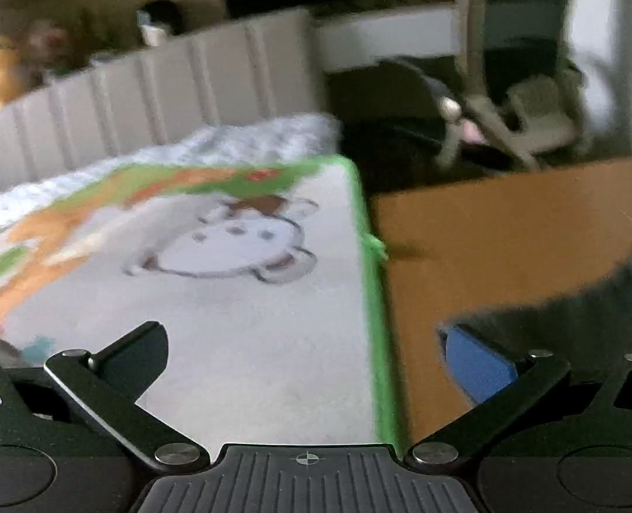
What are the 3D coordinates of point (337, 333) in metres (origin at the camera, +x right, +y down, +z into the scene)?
(0.016, 0.057, 0.322)

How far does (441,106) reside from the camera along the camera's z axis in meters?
0.90

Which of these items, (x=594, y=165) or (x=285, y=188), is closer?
(x=594, y=165)

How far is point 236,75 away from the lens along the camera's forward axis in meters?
1.25

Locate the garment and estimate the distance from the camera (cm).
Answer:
(567, 321), 27.0 cm

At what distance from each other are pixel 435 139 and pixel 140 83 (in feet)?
3.09

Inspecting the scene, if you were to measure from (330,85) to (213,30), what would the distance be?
54.8 centimetres

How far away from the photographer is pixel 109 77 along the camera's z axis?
1.25 meters

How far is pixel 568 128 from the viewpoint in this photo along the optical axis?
3.230ft

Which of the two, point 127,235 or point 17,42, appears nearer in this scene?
point 127,235

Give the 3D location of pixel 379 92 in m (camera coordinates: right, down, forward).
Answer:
(0.255, -0.647, 1.633)

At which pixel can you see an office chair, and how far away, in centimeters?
[521,69], 93.9 centimeters

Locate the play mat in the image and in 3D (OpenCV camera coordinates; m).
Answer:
(246, 303), at (-0.060, 0.041, 0.374)

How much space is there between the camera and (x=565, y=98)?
39.91 inches

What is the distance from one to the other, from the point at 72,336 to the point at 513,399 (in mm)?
397

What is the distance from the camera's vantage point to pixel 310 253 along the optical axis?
440 millimetres

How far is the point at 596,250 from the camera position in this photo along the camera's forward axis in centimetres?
34.5

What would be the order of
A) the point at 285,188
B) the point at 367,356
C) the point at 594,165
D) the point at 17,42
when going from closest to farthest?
the point at 367,356, the point at 594,165, the point at 285,188, the point at 17,42

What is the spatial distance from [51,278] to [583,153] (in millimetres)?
1223

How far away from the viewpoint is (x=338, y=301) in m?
0.36
